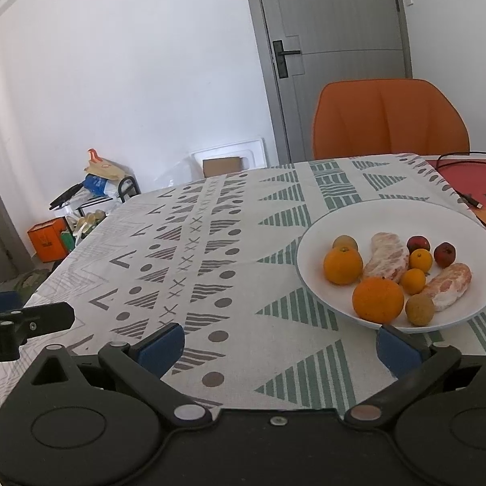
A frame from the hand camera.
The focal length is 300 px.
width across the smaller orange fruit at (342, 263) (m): 0.038
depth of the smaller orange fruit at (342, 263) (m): 0.277
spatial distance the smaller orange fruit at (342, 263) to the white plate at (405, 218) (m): 0.123
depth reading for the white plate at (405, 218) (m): 0.338
